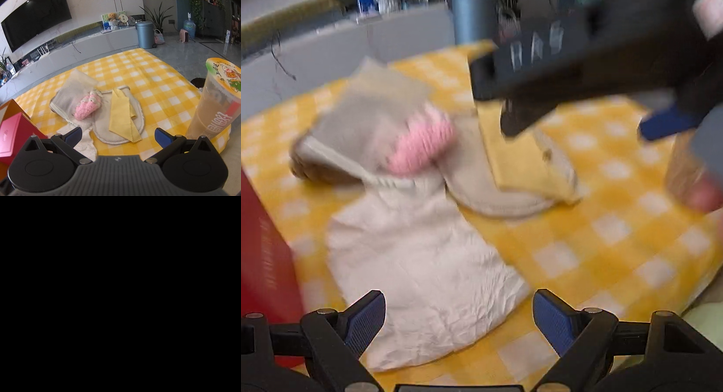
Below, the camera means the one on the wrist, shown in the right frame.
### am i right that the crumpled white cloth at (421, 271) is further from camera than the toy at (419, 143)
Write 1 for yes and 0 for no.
0

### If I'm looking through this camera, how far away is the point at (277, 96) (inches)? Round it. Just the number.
54

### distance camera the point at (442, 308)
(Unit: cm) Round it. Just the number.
20

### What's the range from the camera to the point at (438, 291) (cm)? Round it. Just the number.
21

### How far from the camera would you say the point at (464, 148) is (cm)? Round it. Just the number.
32

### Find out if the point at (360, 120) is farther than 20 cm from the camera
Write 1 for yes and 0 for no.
1

